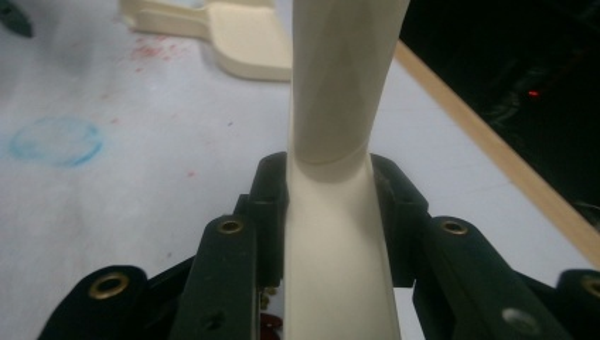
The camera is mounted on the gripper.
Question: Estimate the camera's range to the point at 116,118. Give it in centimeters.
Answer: 22.4 centimeters

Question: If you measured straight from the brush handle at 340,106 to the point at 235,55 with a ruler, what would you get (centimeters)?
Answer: 27.2 centimeters

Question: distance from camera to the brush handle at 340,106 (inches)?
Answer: 3.3 inches

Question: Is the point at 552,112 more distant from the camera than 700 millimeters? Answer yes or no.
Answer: yes

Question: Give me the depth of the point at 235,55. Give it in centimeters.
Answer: 32.3 centimeters

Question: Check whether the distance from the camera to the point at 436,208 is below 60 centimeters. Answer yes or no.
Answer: yes

